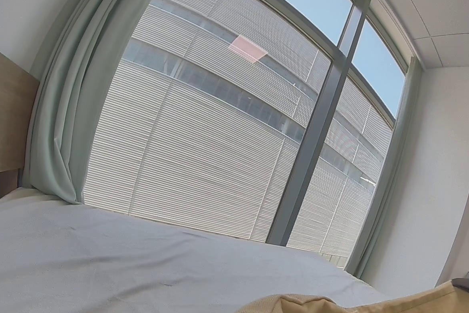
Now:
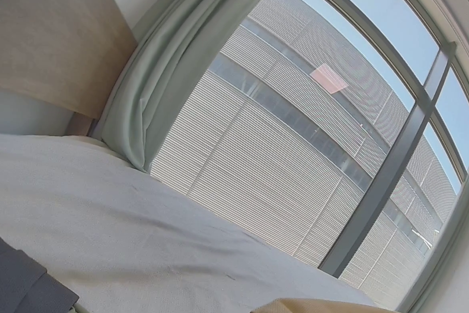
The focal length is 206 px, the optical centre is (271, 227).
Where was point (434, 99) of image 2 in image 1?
[349, 55]
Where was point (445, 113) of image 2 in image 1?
[362, 67]
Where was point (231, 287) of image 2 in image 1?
[169, 293]
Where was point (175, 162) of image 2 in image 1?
[106, 182]
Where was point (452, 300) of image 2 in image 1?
[401, 239]
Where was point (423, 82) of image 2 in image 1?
[337, 42]
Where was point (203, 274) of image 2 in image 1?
[143, 290]
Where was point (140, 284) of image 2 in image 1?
out of view
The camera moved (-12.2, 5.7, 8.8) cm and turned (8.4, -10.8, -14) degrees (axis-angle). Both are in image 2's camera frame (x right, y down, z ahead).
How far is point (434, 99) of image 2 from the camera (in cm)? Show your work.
In image 1: (349, 55)
Lens distortion: too large to triangulate
Depth by eye: about 124.2 cm
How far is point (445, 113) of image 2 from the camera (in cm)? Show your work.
In image 1: (362, 67)
Lens distortion: too large to triangulate
Depth by eye: about 143.4 cm
